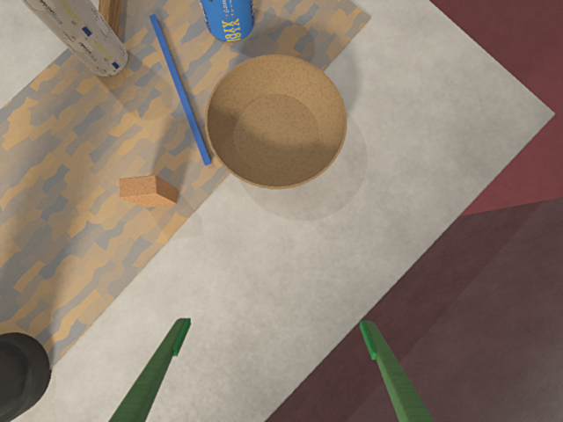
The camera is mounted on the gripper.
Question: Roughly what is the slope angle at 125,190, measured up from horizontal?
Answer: 0°

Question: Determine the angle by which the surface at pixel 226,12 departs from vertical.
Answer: 0°

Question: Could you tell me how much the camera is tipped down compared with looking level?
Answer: 82°

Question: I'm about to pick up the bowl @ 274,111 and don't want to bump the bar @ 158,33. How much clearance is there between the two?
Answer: 2.4 cm

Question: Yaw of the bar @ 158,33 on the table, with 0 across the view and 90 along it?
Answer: 68°

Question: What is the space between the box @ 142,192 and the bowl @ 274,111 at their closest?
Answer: 6.2 cm

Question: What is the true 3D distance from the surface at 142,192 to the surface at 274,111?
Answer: 18.5 cm

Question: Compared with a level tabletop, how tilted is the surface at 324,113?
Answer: 49°

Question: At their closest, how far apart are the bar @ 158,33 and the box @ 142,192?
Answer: 4.6 cm

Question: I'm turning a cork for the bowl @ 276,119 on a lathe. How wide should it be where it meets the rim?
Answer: 15.5 cm

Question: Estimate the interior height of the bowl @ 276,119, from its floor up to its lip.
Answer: 3.8 cm

